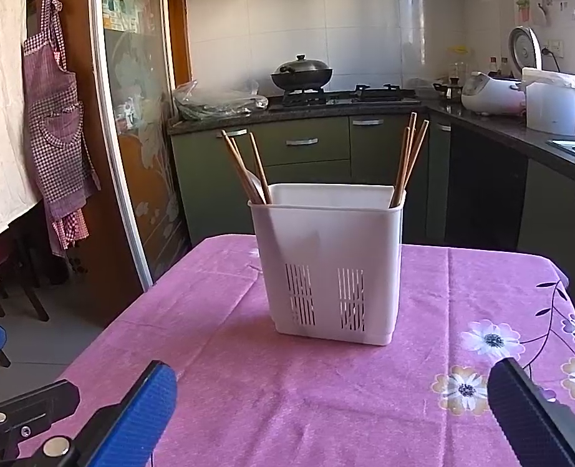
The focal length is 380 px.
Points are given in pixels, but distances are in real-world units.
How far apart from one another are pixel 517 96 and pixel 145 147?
1.55 m

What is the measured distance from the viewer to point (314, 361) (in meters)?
0.38

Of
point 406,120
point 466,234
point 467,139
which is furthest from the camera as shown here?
point 406,120

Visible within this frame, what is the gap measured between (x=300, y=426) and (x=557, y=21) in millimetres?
1883

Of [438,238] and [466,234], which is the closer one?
[466,234]

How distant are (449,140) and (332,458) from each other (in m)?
1.51

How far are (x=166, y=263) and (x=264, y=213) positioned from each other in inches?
58.22

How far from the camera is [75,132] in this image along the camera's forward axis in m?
1.21

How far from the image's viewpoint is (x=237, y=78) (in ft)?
7.10

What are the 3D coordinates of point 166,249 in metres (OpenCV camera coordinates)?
(-0.568, 0.070, 1.743)

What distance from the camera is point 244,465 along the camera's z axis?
0.888ft

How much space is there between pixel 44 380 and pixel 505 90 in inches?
89.10

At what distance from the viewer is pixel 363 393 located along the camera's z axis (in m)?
0.33

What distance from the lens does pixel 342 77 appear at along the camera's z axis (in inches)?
85.09

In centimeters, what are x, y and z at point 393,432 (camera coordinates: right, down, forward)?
(8.6, 16.7, 28.3)

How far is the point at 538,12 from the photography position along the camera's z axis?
133.0 centimetres

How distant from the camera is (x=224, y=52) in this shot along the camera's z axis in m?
2.10

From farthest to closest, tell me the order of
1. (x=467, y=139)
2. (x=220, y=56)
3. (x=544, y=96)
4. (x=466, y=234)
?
(x=220, y=56)
(x=466, y=234)
(x=467, y=139)
(x=544, y=96)

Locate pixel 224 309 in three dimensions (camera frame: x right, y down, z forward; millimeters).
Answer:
(-82, 96, 483)

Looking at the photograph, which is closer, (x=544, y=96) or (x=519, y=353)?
(x=519, y=353)

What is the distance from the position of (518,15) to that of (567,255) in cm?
149.2

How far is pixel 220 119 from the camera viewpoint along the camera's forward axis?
1.78m
